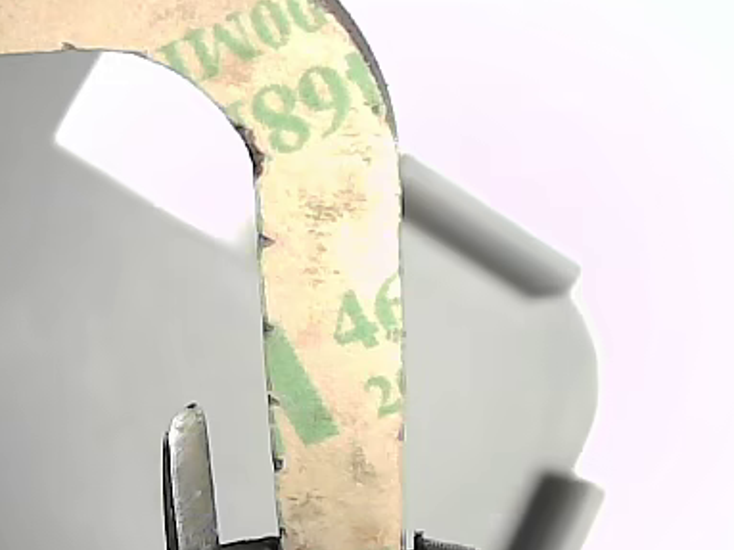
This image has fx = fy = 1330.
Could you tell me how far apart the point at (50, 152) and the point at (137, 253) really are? 1.3 inches
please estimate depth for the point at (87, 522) 12.2 inches
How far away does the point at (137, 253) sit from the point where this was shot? 12.6 inches
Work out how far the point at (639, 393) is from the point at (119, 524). 6.9 inches
